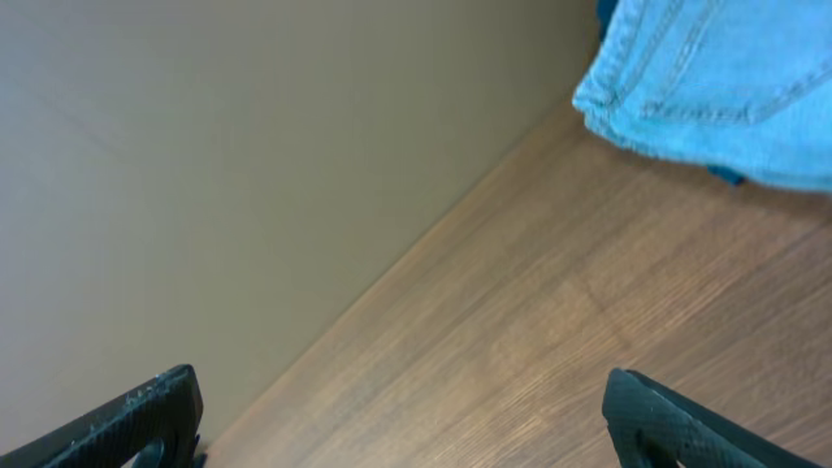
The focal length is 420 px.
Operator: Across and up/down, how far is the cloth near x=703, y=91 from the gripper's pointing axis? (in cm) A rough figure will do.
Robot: 23 centimetres to the right; 4 centimetres up
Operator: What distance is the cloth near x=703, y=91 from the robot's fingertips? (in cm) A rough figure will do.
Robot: 36 centimetres
